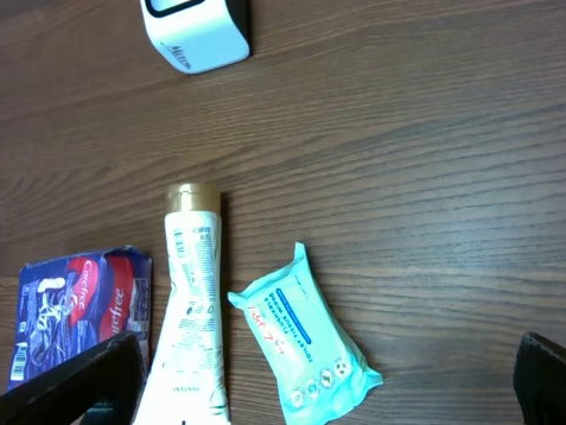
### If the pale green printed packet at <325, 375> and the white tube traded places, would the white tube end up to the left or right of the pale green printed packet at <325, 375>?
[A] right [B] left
A

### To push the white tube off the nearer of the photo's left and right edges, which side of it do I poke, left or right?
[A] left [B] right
B

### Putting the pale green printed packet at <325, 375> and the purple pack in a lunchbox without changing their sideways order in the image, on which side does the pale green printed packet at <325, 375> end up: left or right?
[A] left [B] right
B

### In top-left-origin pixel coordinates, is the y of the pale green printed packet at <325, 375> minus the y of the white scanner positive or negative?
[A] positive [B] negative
A

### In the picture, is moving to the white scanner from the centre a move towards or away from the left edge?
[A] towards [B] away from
A

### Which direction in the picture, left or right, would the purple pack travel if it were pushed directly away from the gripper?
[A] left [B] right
A

